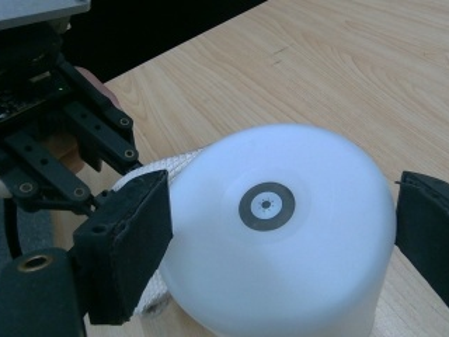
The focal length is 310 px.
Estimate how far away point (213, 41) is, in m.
0.455
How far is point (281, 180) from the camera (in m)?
0.090
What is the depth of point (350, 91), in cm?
31.3
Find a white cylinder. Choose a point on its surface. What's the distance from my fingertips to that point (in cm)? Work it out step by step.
Where the fingertips would meet: at (280, 186), depth ~ 11.2 cm
White cylinder: at (275, 261), depth ~ 7.5 cm
Ahead = object depth - fingertip depth = 7.5 - 11.2 = -3.7 cm
Right of the fingertips ~ -0.4 cm
Down from the fingertips ~ 1.7 cm
Total distance = sqrt(ahead**2 + right**2 + down**2) = sqrt((-3.7)**2 + (-0.4)**2 + 1.7**2) = 4.1 cm
